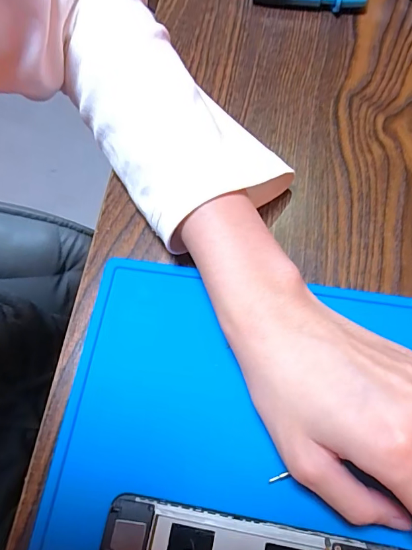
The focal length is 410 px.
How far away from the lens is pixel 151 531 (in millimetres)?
181

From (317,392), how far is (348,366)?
0.057ft

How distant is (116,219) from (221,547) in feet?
0.63

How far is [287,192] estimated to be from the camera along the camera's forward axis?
26.0cm

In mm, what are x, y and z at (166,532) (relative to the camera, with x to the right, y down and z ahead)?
(-18, 124, 183)

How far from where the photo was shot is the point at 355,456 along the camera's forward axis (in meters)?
0.15

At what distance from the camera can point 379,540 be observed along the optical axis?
17.5 cm

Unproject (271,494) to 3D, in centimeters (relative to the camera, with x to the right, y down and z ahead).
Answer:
(3.3, 10.9, 18.8)

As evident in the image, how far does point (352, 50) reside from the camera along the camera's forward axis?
0.31 metres

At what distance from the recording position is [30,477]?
8.00 inches

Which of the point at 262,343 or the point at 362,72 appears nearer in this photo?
the point at 262,343

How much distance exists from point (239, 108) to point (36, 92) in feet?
0.41

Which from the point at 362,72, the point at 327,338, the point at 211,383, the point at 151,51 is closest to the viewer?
the point at 327,338

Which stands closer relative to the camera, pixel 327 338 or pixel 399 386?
pixel 399 386

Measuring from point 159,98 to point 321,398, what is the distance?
0.604ft

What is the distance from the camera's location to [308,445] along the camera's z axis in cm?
16.4

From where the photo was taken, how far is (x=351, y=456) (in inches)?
5.81

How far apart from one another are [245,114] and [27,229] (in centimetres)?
31.1

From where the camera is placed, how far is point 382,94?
288mm

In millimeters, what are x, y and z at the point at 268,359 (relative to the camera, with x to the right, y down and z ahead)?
(29, 39, 179)

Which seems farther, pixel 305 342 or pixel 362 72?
pixel 362 72

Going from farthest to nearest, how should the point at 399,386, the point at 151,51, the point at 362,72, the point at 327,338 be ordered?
the point at 362,72 > the point at 151,51 > the point at 327,338 > the point at 399,386

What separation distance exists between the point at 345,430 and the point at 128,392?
0.12 m
